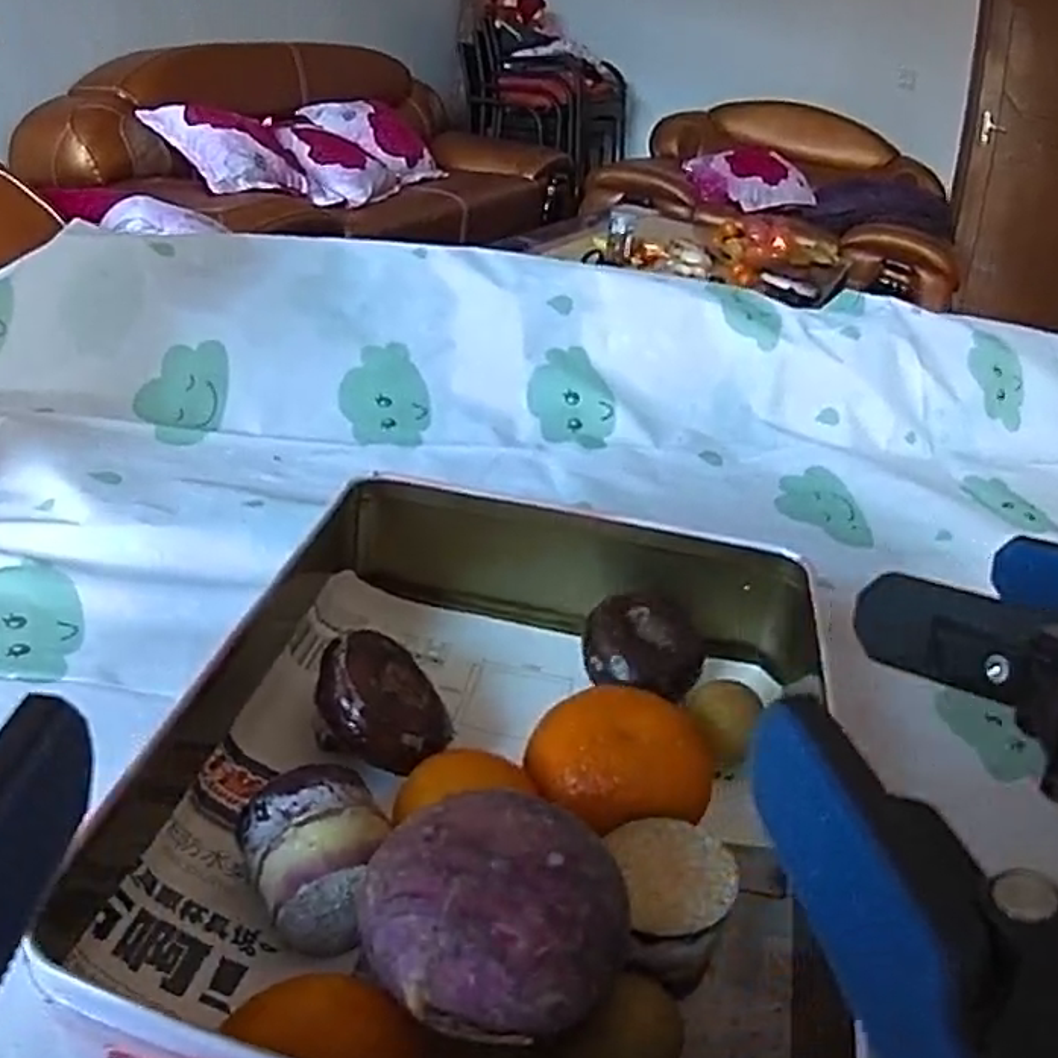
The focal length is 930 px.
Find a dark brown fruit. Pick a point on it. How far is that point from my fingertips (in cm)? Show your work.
Where the fingertips would meet: pixel (416, 697), depth ≈ 13.1 cm
Dark brown fruit: pixel (641, 639), depth ≈ 25.9 cm
Ahead = object depth - fingertip depth = 25.9 - 13.1 = 12.8 cm
Right of the fingertips ≈ 6.4 cm
Down from the fingertips ≈ 1.8 cm
Total distance = √(ahead² + right² + down²) = √(12.8² + 6.4² + 1.8²) = 14.4 cm
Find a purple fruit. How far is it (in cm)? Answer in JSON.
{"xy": [489, 906], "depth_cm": 14.2}
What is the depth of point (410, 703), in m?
0.23
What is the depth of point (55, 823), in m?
0.09
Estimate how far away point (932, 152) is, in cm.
372.8
